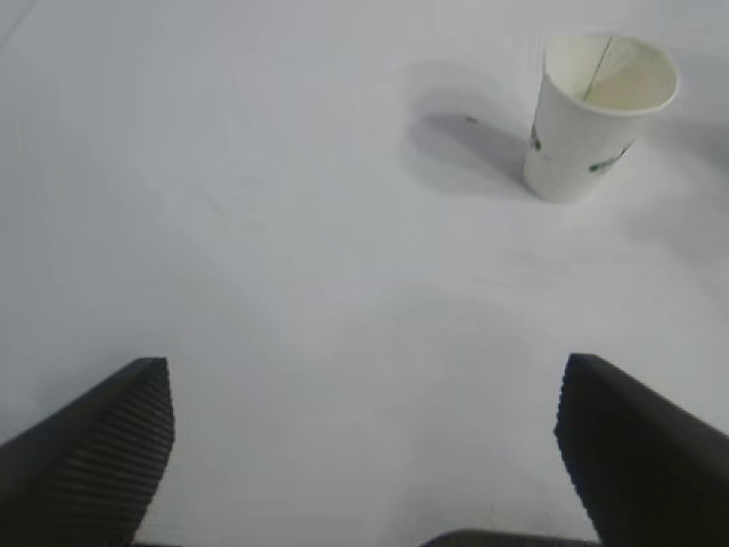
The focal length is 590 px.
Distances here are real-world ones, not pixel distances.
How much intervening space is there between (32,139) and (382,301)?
31.4cm

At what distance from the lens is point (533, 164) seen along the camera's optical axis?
44.8 centimetres

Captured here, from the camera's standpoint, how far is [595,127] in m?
0.370

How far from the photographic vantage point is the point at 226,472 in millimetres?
353

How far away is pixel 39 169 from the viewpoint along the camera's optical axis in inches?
18.27

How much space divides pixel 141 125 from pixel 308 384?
0.876ft

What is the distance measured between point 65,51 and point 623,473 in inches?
22.74

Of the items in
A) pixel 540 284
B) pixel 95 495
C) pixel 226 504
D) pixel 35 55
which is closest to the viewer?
pixel 95 495

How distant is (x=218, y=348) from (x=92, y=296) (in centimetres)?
9.8

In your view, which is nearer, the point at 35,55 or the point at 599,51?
the point at 599,51

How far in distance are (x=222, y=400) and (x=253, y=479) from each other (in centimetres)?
5.3

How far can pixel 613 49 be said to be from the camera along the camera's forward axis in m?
0.402

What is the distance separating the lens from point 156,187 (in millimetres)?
460

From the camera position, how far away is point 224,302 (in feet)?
1.347

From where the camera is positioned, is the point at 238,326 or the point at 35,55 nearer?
the point at 238,326

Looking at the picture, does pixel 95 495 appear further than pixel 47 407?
No

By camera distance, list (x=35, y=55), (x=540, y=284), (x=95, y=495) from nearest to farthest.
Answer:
(x=95, y=495), (x=540, y=284), (x=35, y=55)

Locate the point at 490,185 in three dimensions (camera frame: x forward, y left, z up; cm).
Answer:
(47.3, -9.5, 5.9)

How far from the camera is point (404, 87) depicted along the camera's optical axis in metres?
0.527

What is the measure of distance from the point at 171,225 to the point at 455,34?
0.319 meters

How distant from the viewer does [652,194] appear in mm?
472

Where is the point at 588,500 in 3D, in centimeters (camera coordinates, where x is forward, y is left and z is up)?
(11.2, -4.1, -4.6)

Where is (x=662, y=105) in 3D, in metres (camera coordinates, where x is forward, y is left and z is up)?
(0.355, -0.174, 0.092)
